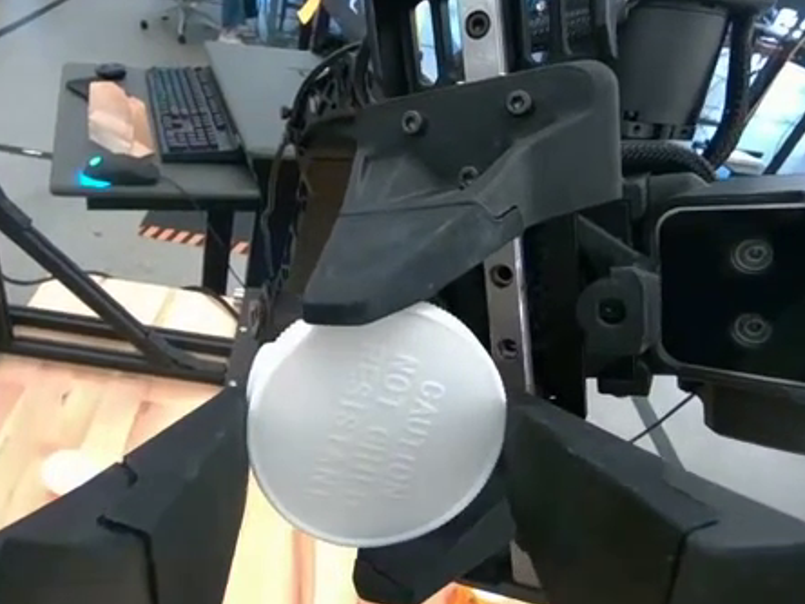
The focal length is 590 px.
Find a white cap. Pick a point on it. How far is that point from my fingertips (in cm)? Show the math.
Where the fingertips would meet: pixel (380, 408), depth ≈ 10.9 cm
White cap: pixel (378, 394), depth ≈ 9.8 cm
Forward = object depth − fingertip depth = 9.8 − 10.9 = -1.1 cm
Right of the fingertips ≈ -0.1 cm
Down from the fingertips ≈ -0.4 cm
Straight-line distance = √(forward² + right² + down²) = √((-1.1)² + (-0.1)² + (-0.4)²) = 1.2 cm
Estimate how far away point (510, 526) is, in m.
0.125
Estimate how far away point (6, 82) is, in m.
3.040
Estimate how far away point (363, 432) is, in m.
0.098
